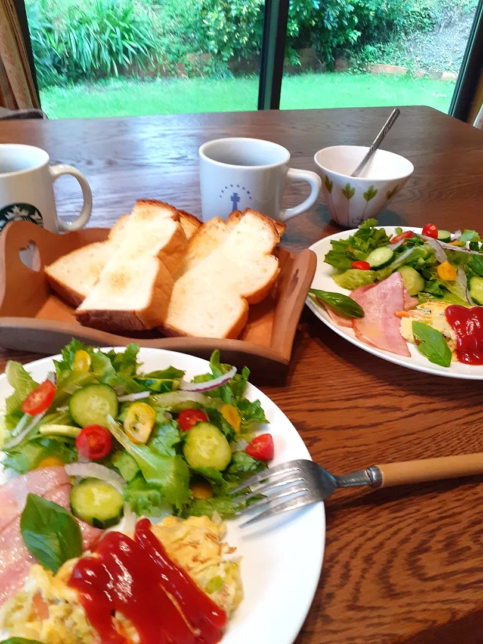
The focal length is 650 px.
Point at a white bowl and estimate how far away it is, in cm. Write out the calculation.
Pixel: (361, 188)
Endpoints: (322, 188), (412, 170)
Size in the image = sqrt((412 - 322)^2 + (188 - 170)^2) = 92 px
Real size ≈ 9.5 cm
Distance = focal length * real size / size in the image = 650 * 9.5 / 92 = 67.1 cm
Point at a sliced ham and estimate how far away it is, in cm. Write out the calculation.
Pixel: (381, 315)
Endpoints: (380, 282), (383, 350)
Size in the image = sqrt((383 - 380)^2 + (350 - 282)^2) = 68 px
Real size ≈ 5.6 cm
Distance = focal length * real size / size in the image = 650 * 5.6 / 68 = 53.5 cm
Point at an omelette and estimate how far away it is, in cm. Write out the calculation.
Pixel: (431, 319)
Endpoints: (398, 311), (455, 334)
Size in the image = sqrt((455 - 398)^2 + (334 - 311)^2) = 61 px
Real size ≈ 5.1 cm
Distance = focal length * real size / size in the image = 650 * 5.1 / 61 = 54.3 cm
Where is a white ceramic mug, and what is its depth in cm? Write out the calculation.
Pixel: (249, 178)
Endpoints: (200, 170), (320, 187)
Size in the image = sqrt((320 - 200)^2 + (187 - 170)^2) = 121 px
Real size ≈ 11.3 cm
Distance = focal length * real size / size in the image = 650 * 11.3 / 121 = 60.7 cm
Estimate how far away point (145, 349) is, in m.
0.46
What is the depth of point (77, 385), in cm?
43.8
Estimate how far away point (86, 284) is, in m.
0.54
